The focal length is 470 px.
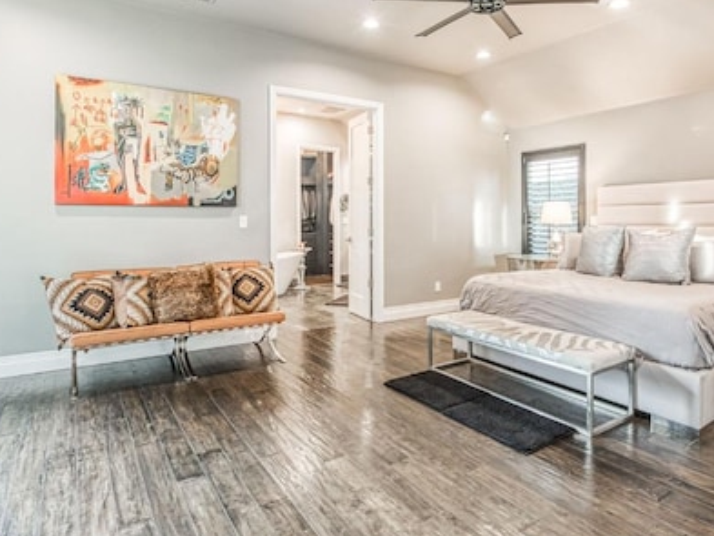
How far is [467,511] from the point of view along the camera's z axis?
6.78 ft

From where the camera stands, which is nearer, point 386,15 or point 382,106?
point 386,15

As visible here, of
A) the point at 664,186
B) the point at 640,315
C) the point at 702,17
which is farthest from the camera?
the point at 664,186

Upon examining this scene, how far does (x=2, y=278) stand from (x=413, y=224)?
3.93 meters

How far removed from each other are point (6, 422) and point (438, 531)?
2.64 m

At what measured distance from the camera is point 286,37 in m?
4.61

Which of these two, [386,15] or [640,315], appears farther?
[386,15]

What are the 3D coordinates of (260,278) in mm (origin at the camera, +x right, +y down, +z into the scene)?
(-826, 71, 4198)

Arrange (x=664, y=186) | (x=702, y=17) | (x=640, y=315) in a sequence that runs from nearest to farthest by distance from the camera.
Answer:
(x=640, y=315) < (x=702, y=17) < (x=664, y=186)

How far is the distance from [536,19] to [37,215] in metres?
4.56

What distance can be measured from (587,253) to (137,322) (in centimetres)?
384

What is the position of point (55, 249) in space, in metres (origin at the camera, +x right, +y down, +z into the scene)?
(-2.39, -0.17, 3.89)

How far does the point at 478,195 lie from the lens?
6182mm

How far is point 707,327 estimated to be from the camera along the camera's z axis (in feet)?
8.79

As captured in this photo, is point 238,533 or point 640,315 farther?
point 640,315

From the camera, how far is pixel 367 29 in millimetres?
4396

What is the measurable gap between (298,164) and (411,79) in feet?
9.75

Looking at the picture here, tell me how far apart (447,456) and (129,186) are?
328cm

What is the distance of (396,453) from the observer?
2.56 metres

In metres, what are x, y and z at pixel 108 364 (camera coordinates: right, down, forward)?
(-2.05, 0.77, 4.13)

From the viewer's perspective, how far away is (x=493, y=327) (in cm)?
330

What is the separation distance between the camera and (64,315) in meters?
3.48

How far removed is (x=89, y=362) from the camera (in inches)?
160
